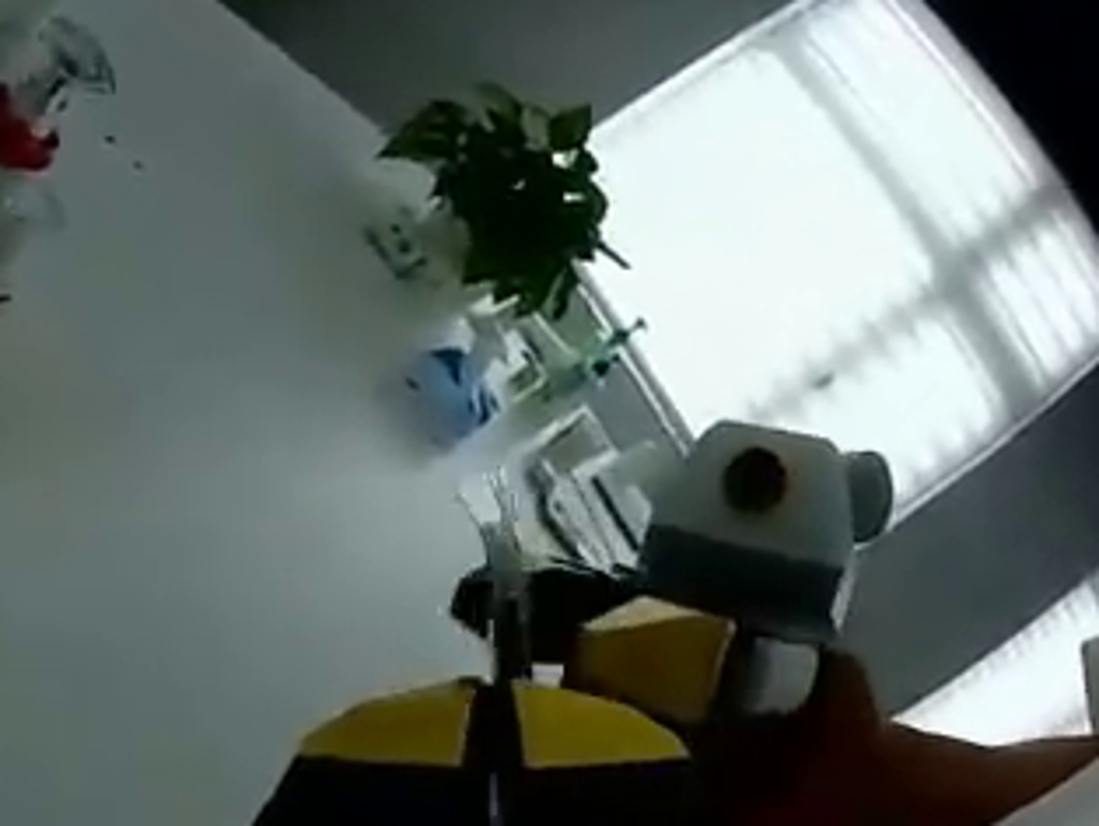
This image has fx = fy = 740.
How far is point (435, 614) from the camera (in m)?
0.577
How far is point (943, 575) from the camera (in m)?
2.076
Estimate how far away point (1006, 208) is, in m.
2.128
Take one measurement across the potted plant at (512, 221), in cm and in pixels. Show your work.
Physical size ≈ 35.9 cm
Opposite edges: (476, 96), (538, 311)
Size in the image = √((538 - 476)² + (311 - 96)²) = 224 px
